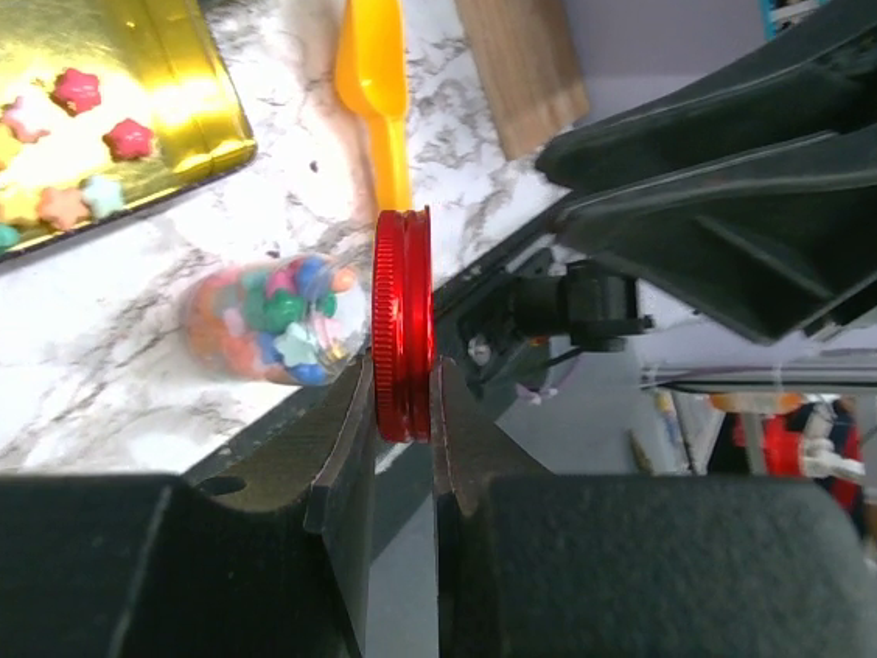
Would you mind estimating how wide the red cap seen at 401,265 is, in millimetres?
13 millimetres.
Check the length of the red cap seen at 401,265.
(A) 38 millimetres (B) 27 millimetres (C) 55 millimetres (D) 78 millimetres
(C) 55 millimetres
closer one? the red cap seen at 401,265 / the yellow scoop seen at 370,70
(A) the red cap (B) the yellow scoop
(A) the red cap
